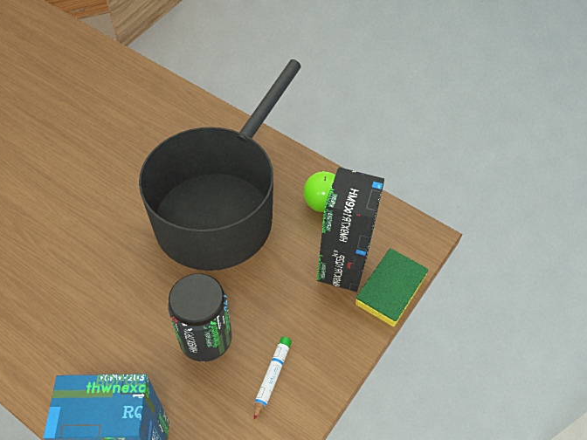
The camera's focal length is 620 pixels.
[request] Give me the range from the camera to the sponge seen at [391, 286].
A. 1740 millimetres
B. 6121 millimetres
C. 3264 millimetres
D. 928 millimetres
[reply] D. 928 millimetres
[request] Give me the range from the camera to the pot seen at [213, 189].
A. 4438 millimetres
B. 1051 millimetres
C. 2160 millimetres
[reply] B. 1051 millimetres
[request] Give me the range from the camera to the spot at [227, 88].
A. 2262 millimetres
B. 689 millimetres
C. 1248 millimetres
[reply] A. 2262 millimetres
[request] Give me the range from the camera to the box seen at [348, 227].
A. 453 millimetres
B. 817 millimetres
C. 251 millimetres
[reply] B. 817 millimetres
